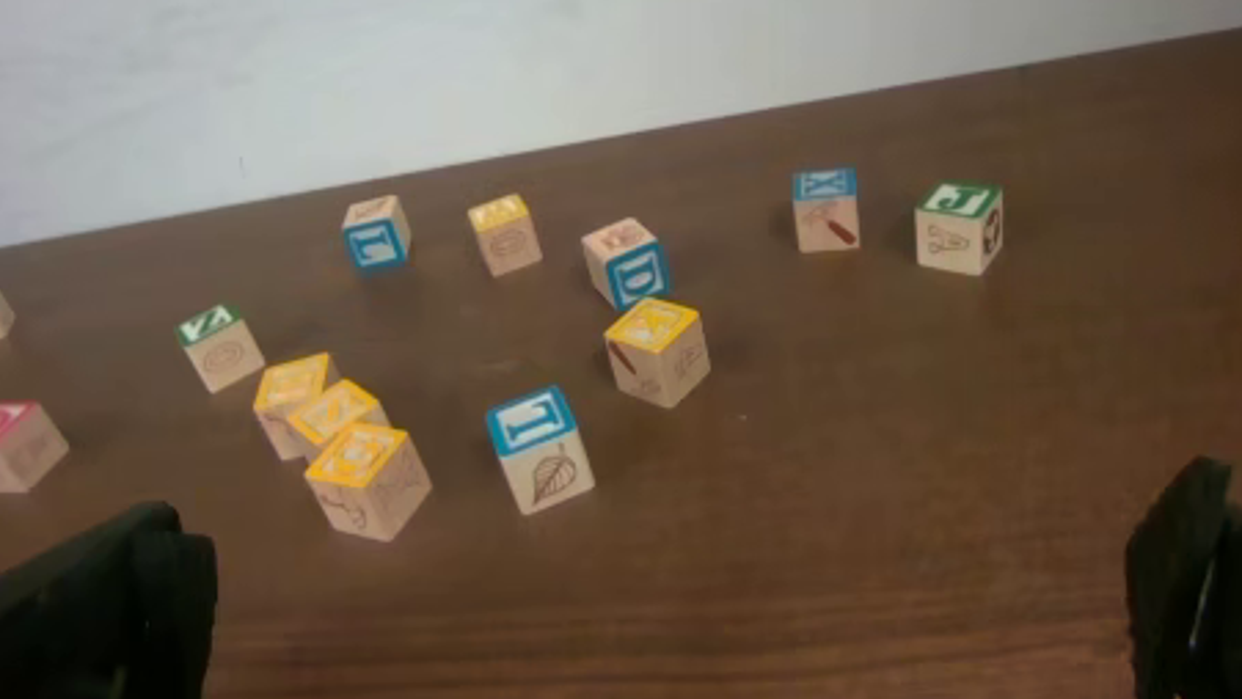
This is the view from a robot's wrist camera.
Input: camera to the block @ (535, 436) distance pls
Output: 33 cm
Input: Looking at the picture, what's the actual width of the block @ (535, 436)?
Output: 3 cm
